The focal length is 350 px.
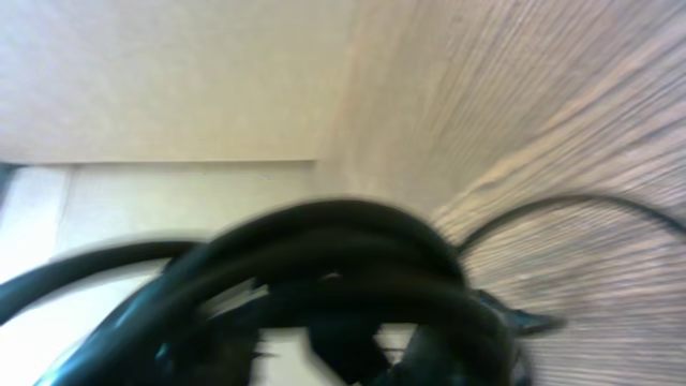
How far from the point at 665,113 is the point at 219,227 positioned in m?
0.916

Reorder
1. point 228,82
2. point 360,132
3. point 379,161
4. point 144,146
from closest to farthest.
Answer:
1. point 379,161
2. point 360,132
3. point 228,82
4. point 144,146

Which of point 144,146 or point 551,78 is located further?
point 144,146

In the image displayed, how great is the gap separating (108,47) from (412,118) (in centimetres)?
50.3

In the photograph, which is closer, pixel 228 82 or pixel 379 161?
pixel 379 161

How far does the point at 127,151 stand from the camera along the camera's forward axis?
819 mm

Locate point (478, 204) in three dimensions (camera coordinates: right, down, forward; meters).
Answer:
(0.118, 0.011, 0.296)

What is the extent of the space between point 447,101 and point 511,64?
8.5 cm

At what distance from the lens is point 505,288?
0.271m

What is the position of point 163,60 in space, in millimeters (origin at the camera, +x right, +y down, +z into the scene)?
(-303, -224, 594)

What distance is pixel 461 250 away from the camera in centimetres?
32.7

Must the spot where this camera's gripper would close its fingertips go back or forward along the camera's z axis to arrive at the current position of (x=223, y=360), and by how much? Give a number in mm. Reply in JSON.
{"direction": "back", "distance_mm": 25}

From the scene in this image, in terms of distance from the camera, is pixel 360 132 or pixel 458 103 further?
pixel 360 132

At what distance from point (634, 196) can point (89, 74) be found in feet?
2.469

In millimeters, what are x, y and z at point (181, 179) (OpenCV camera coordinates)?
(-434, -32, 952)

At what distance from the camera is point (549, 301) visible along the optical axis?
9.07 inches

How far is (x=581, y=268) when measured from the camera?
0.205 meters

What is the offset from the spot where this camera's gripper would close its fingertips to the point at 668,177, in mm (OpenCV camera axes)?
(151, -41, 64)

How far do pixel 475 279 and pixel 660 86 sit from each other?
199 mm

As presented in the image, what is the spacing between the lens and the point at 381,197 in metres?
0.525

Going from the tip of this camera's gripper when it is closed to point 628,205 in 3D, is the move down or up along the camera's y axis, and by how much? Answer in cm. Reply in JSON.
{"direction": "up", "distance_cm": 2.8}

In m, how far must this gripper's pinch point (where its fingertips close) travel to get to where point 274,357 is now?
0.808

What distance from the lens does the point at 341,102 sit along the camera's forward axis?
0.695 metres

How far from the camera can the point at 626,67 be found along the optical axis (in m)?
0.172

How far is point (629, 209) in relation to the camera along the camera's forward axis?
176mm

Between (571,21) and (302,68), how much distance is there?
515 millimetres

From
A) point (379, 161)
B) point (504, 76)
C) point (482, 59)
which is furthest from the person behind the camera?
point (379, 161)
